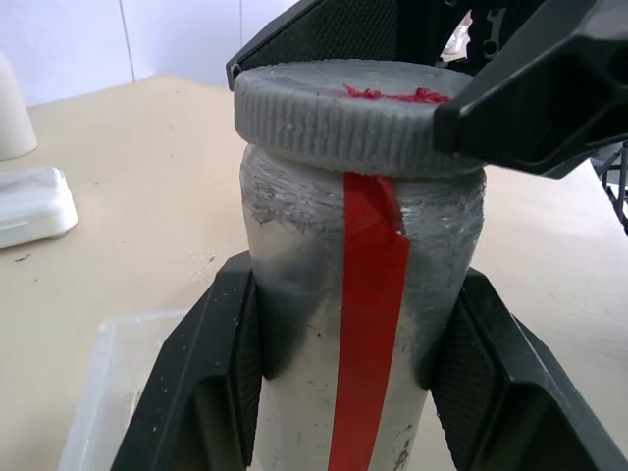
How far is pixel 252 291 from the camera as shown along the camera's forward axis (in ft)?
0.242

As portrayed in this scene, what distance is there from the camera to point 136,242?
1.035 feet

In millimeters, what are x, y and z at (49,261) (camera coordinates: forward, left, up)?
(288, 197, -18)

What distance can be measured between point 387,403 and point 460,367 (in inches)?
0.63

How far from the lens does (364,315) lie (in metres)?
0.062

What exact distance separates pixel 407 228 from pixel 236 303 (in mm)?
33

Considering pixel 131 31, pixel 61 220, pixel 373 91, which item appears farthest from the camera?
pixel 131 31

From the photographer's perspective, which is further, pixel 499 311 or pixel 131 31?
pixel 131 31

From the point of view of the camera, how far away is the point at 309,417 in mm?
77

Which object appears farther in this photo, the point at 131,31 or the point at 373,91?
the point at 131,31

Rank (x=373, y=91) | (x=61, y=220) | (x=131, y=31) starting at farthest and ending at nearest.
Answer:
(x=131, y=31) → (x=61, y=220) → (x=373, y=91)

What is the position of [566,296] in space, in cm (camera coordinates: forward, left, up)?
(29.0, -19.1, -4.5)

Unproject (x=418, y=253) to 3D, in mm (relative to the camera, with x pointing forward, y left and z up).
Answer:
(59, -16, -2)

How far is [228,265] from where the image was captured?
3.13 inches

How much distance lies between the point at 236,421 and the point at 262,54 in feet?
0.231

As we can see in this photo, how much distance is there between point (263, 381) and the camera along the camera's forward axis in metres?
0.084

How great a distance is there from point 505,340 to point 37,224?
326 millimetres

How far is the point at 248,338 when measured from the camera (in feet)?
0.227

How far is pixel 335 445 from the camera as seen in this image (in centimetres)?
7.9

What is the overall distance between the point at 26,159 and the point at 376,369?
48.7 cm

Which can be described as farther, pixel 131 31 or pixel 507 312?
pixel 131 31

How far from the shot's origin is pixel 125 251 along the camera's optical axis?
306 mm

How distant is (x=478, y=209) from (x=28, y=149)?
0.509 meters
